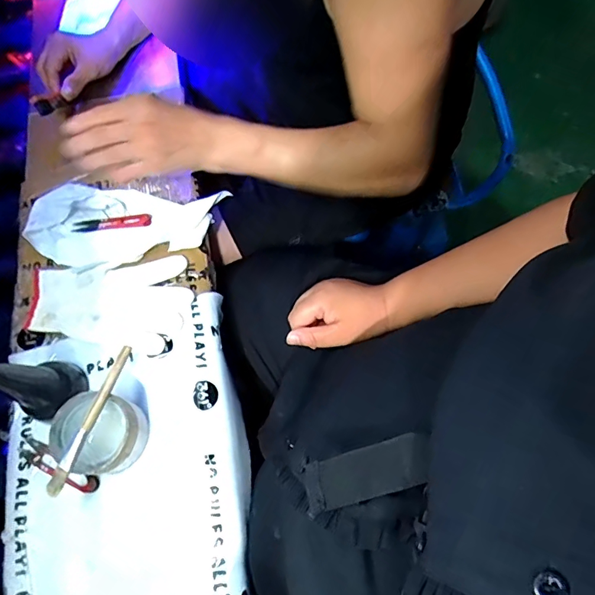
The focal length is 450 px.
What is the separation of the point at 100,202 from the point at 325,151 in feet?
1.044

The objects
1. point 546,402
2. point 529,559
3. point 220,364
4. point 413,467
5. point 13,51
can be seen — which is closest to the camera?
point 529,559

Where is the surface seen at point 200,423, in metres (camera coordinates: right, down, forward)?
(-0.110, 0.143, 0.515)

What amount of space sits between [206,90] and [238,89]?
6.4 cm

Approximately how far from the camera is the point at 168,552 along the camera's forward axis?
1.548 feet

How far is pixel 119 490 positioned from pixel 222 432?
0.409 ft

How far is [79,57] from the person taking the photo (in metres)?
0.669

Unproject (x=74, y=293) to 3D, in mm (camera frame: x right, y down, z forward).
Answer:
(-281, -6, 572)

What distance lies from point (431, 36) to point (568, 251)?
0.279m

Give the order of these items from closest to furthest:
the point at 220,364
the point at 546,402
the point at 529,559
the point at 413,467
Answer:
the point at 529,559, the point at 546,402, the point at 413,467, the point at 220,364

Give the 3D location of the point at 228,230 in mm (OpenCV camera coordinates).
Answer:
(-110, -106, 722)

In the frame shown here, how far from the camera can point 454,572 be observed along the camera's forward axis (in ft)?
0.648

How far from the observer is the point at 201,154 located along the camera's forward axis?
514 mm

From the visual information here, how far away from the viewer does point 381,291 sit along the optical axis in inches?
19.11

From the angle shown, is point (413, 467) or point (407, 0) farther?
point (407, 0)

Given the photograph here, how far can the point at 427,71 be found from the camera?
455 mm

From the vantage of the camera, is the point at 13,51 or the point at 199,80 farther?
the point at 13,51

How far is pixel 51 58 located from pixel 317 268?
496mm

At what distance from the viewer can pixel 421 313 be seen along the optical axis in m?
0.473

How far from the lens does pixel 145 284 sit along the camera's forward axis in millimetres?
577

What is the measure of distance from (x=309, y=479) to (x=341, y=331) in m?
0.197

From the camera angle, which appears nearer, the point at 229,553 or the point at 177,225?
the point at 229,553

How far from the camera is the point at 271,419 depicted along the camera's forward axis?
0.493 metres
